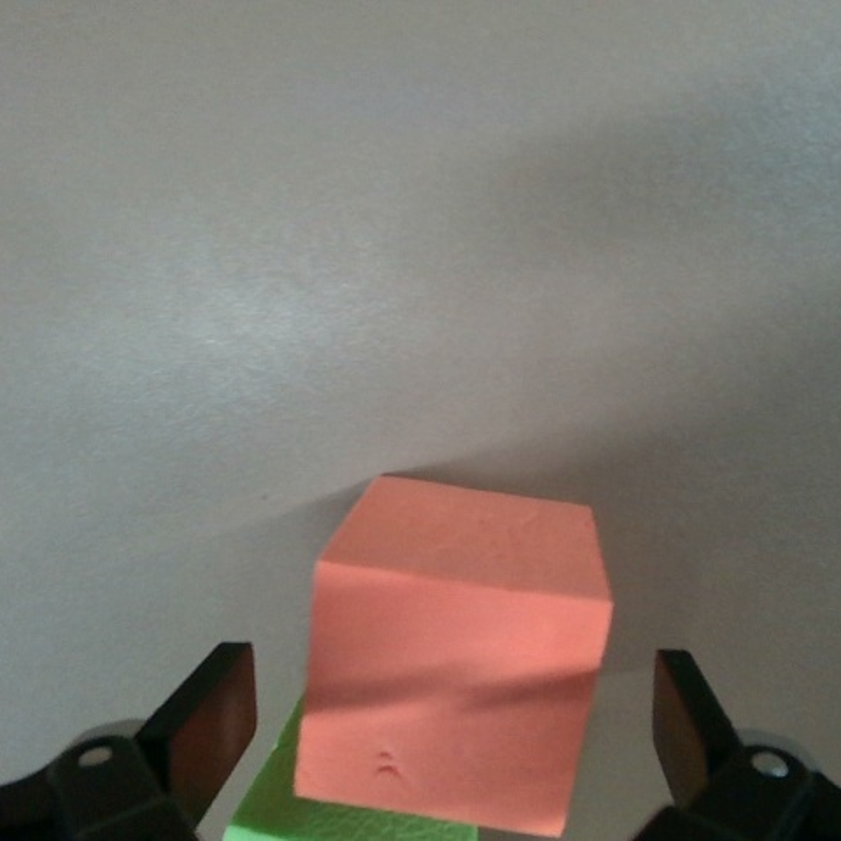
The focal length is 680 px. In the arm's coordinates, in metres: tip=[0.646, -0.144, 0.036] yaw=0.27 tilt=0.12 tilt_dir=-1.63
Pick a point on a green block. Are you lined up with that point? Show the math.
Green block: at (309, 806)
Going straight down, the gripper lands at: (455, 684)
Gap right in the image ≈ -0.037 m
Gap up in the image ≈ -0.031 m
Image right, in the arm's axes = (cos(yaw), sin(yaw)) = (cos(0.27), sin(0.27)) = (0.964, 0.267)
Image up, in the arm's axes = (-sin(yaw), cos(yaw)) = (-0.267, 0.964)
Move = gap right * image right + gap up * image up = -0.037 * (0.964, 0.267) + (-0.031) * (-0.267, 0.964) = (-0.027, -0.040) m
Target = tip + move = (0.646, -0.144) + (-0.027, -0.040) = (0.619, -0.184) m
Distance to move = sqrt((-0.027)^2 + (-0.040)^2) = 0.048 m
Lined up (within 0.02 m)? 0.048 >= 0.02, so no
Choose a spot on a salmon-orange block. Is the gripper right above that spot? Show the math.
Salmon-orange block: at (456, 673)
Going straight down, the gripper lands at: (455, 684)
Gap right in the image ≈ 0.003 m
Gap up in the image ≈ 0.014 m
Image right, in the arm's axes = (cos(yaw), sin(yaw)) = (cos(0.27), sin(0.27)) = (0.964, 0.267)
Image up, in the arm's axes = (-sin(yaw), cos(yaw)) = (-0.267, 0.964)
Move = gap right * image right + gap up * image up = 0.003 * (0.964, 0.267) + 0.014 * (-0.267, 0.964) = (-0.001, 0.014) m
Target = tip + move = (0.646, -0.144) + (-0.001, 0.014) = (0.645, -0.130) m
Distance to move = sqrt((-0.001)^2 + 0.014^2) = 0.014 m
Lined up (within 0.02 m)? 0.014 < 0.02, so yes
